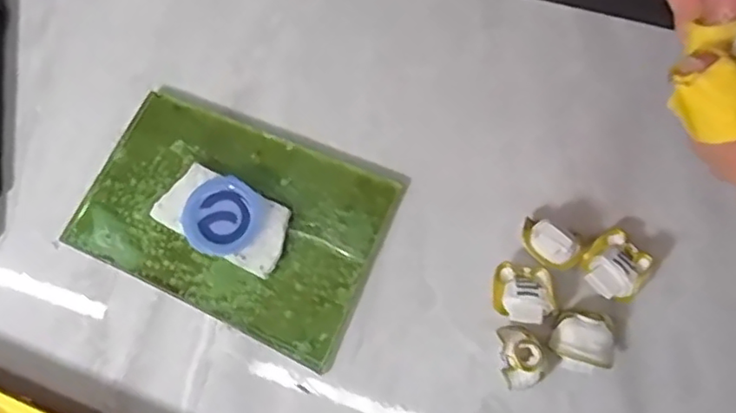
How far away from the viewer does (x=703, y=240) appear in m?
0.203

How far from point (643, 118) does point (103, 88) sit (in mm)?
199

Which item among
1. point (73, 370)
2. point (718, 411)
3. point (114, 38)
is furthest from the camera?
point (114, 38)

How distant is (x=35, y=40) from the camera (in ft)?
0.797

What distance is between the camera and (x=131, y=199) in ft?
0.724

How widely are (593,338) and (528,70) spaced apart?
0.097 metres

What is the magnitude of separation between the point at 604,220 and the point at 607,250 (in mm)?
15

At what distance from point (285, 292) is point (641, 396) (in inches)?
4.75

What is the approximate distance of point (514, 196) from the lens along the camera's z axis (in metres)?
0.214

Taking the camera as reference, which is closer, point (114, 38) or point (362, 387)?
point (362, 387)

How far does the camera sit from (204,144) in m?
0.223

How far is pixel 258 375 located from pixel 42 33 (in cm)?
15.9

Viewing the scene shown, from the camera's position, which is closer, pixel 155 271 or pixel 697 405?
pixel 697 405

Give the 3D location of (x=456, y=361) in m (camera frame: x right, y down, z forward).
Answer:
(0.029, 0.051, 0.204)

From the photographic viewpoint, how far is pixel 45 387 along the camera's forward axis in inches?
8.43

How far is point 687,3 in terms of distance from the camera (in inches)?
6.06

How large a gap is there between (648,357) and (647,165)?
2.51 inches

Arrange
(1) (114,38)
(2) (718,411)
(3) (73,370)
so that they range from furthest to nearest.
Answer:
(1) (114,38)
(3) (73,370)
(2) (718,411)

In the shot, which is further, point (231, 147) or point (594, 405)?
point (231, 147)

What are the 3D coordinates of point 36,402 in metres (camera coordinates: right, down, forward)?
(-0.114, 0.067, 0.212)

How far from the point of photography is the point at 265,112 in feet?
0.746

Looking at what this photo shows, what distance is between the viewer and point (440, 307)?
0.686 feet

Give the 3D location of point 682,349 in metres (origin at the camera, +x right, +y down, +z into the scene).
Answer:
(0.101, 0.046, 0.198)
